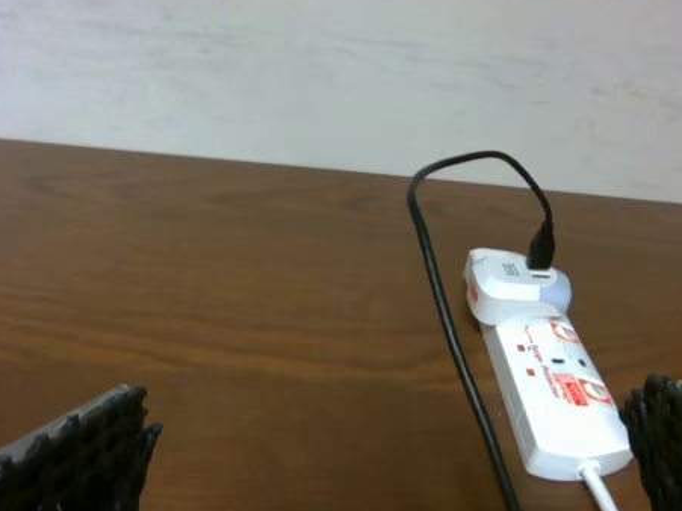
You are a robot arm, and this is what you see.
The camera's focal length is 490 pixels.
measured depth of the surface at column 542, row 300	327 millimeters
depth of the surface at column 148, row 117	587 millimeters
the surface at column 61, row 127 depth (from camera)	598 millimeters
